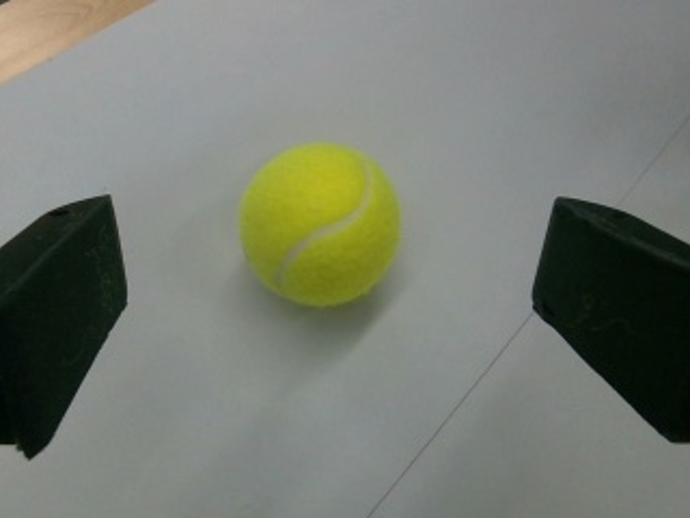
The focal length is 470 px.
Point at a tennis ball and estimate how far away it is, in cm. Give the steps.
Pixel: (320, 214)
Edges: (320, 143), (320, 305)
Apparent span = 305 − 143 = 162 px
Physical span ≈ 6.2 cm
Distance = focal length × physical span / apparent span = 470 × 6.2 / 162 = 18.0 cm
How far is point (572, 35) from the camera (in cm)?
30.9
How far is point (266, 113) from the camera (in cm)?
26.7
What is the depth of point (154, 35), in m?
0.296
